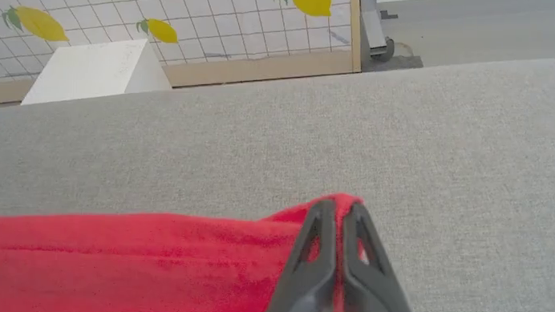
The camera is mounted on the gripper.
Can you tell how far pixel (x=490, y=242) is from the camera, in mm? ~257 millimetres
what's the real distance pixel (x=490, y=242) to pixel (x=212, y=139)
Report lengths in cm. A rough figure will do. ~25 centimetres
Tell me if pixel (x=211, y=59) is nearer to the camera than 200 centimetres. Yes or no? yes
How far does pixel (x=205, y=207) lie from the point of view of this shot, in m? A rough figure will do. ~0.32 metres
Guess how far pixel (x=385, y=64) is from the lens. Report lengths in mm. ~974 millimetres
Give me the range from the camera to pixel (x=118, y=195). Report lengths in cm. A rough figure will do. ~35 centimetres
